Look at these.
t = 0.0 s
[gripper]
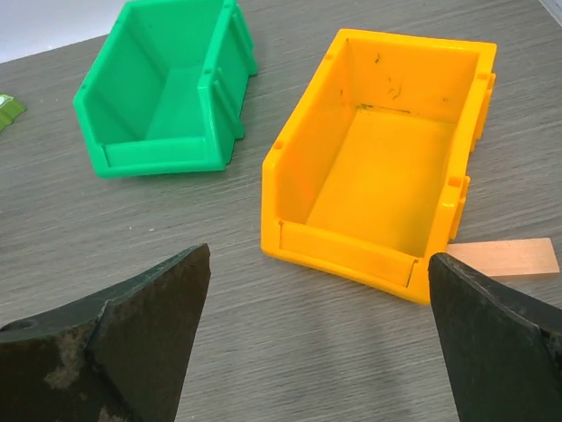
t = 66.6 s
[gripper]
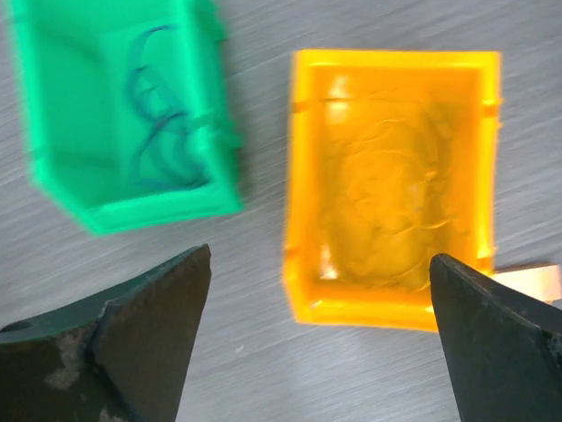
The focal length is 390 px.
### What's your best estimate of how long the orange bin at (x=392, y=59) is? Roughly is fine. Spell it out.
One hundred seventy-eight millimetres.

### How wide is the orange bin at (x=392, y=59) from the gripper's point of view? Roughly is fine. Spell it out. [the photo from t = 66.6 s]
One hundred twenty millimetres.

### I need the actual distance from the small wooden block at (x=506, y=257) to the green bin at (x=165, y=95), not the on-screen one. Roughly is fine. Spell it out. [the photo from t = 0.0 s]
Three hundred seventy millimetres.

